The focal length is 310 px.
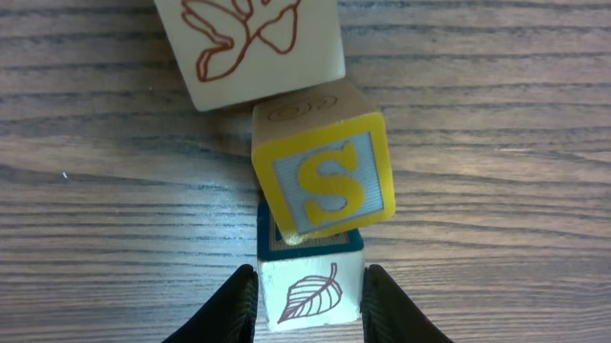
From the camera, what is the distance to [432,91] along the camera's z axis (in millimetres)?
96

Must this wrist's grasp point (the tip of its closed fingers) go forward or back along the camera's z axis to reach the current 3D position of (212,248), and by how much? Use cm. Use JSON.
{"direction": "forward", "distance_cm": 2.0}

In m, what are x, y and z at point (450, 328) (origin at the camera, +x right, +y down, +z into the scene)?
(0.075, 0.082, 0.161)

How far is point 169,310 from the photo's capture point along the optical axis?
0.421 ft

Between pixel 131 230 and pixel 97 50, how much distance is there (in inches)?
2.32

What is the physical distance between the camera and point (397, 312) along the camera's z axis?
6.5 cm

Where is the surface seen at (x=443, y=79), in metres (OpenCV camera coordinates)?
(0.042, -0.028, 0.095)

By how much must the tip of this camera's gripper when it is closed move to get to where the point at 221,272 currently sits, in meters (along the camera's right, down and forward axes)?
(-0.033, 0.006, 0.027)

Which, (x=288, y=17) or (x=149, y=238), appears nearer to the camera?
(x=288, y=17)

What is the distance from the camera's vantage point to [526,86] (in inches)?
3.92

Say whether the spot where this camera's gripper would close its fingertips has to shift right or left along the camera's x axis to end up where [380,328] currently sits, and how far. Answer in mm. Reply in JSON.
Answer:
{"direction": "right", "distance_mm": 19}

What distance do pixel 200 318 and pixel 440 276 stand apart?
0.11 m

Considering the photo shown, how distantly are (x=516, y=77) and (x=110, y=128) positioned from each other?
12.5 centimetres

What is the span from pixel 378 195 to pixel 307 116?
0.03 meters

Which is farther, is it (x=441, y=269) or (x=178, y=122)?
(x=441, y=269)

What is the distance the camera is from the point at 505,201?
12.3cm

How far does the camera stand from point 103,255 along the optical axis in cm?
11.1

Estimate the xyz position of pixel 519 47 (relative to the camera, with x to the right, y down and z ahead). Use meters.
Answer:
(0.065, -0.038, 0.093)

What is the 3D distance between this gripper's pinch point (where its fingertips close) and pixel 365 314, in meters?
0.02

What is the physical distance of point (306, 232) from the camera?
77 millimetres

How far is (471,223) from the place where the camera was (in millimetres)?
126

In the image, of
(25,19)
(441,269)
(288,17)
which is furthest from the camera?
(441,269)

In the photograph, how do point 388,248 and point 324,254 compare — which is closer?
point 324,254

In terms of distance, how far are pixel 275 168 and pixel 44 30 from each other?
0.222 ft

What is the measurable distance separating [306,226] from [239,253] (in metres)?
0.05

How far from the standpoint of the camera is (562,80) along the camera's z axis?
10.0 cm

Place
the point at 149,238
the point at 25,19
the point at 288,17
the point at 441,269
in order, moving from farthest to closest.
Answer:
the point at 441,269 > the point at 149,238 > the point at 25,19 > the point at 288,17
